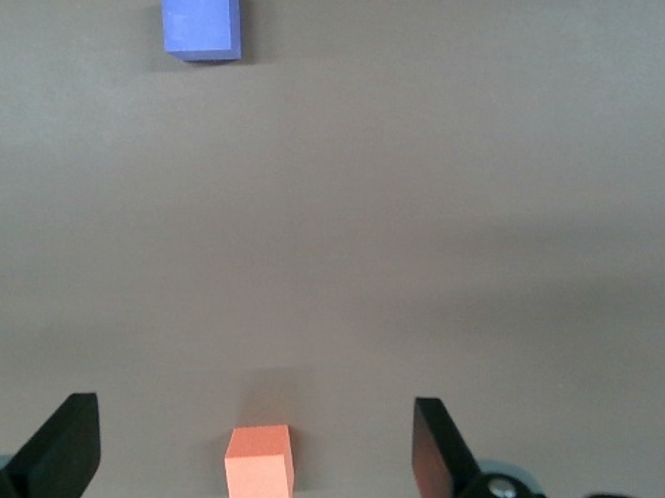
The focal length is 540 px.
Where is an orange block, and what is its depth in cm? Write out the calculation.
Position in the image: (260, 476)
Edges: (227, 472), (293, 468)
Span in pixels = √((293 - 227)² + (472 - 468)²) = 66 px
Real span ≈ 6.6 cm
Distance from the camera = focal length · real span / span in pixels = 540 · 6.6 / 66 = 54.0 cm
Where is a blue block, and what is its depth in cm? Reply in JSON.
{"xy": [199, 7], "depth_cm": 46.2}
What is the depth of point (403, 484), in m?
0.583
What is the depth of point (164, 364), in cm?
57.4
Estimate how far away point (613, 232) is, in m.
0.533
